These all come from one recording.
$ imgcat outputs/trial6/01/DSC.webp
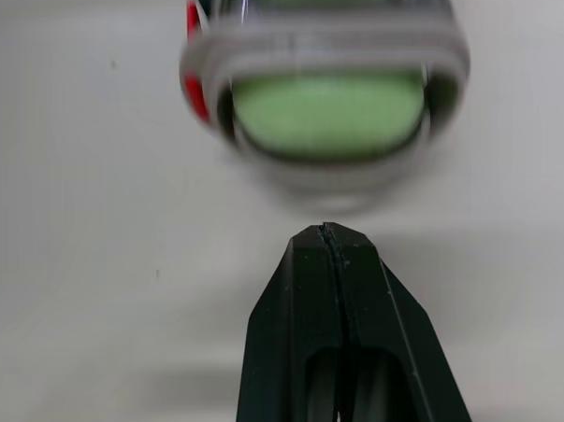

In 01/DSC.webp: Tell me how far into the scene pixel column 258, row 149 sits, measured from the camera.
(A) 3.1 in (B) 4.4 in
(B) 4.4 in

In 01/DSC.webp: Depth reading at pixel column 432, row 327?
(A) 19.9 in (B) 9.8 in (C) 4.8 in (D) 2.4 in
(D) 2.4 in

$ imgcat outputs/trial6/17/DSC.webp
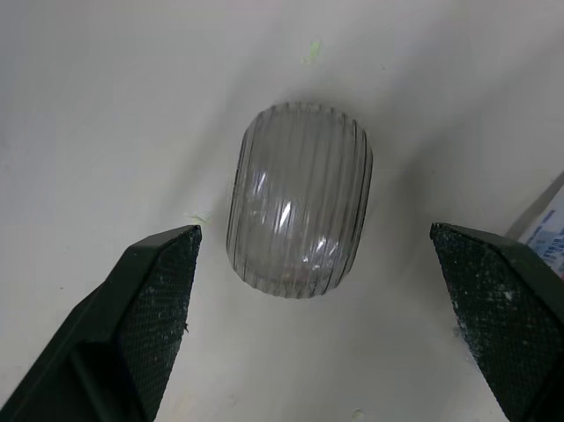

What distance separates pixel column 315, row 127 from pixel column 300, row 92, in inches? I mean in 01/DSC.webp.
0.4 in.

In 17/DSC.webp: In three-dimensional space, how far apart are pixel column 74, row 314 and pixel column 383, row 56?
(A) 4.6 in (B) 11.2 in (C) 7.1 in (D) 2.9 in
(A) 4.6 in

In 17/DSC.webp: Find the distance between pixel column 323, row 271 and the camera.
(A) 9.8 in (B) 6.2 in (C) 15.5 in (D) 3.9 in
(D) 3.9 in

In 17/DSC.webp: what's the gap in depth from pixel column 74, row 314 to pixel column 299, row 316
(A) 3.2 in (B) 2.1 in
(B) 2.1 in

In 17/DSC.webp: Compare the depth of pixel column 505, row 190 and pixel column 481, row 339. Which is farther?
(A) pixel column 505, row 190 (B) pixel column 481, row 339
(A) pixel column 505, row 190

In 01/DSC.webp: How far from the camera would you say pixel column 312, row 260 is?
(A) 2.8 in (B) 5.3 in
(A) 2.8 in

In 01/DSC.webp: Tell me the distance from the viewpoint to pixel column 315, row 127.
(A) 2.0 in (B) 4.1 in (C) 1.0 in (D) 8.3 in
(B) 4.1 in

